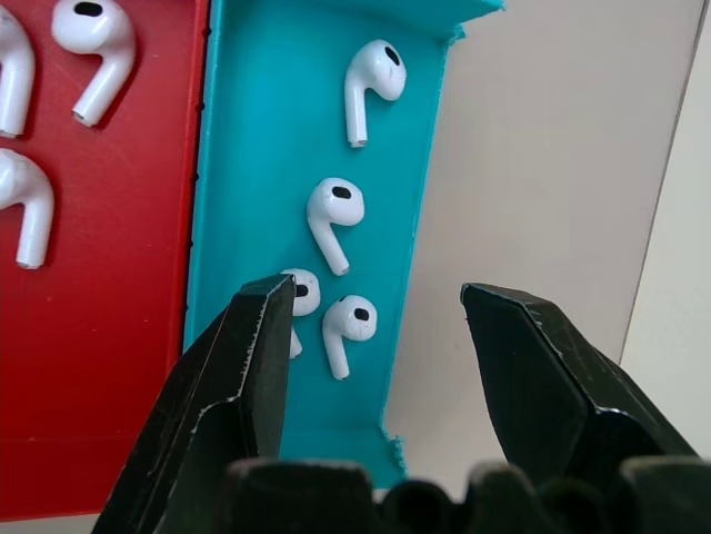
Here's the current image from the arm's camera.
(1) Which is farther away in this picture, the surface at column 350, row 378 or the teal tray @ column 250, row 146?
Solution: The surface at column 350, row 378.
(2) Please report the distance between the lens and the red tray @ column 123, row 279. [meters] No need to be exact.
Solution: 0.12 meters.
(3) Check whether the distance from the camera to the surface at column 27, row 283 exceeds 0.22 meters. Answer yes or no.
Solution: No.
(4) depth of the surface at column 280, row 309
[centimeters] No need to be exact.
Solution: 9 centimeters.
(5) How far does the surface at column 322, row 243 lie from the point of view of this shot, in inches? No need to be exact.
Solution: 5 inches.
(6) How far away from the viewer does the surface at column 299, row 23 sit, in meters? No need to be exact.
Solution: 0.13 meters.
